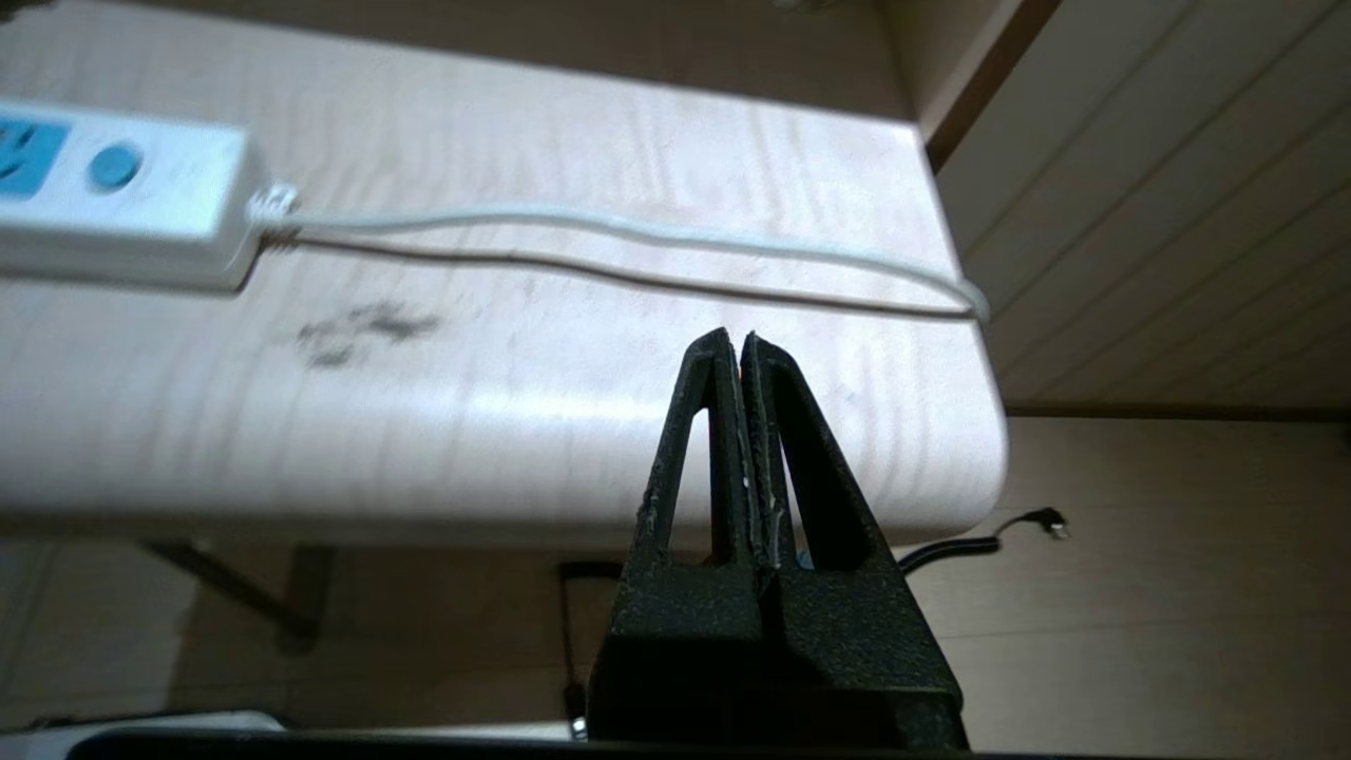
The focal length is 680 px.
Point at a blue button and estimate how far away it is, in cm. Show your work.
Pixel: (114, 166)
Edge pixels: (96, 185), (133, 147)
Span in the image = sqrt((133 - 96)**2 + (185 - 147)**2) = 53 px
True span ~ 1.7 cm
Depth = focal length * true span / span in the image = 680 * 1.7 / 53 = 21.8 cm
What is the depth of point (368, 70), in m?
0.303
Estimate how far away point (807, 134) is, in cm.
34.7
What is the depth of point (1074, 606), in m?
1.184
